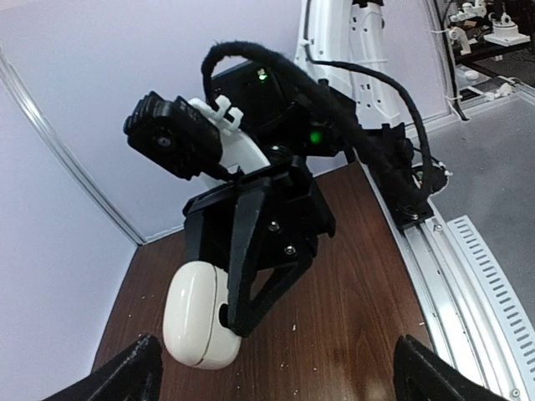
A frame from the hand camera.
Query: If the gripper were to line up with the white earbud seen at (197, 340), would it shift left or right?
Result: left
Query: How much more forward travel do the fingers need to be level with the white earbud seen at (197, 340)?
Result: 0.017 metres
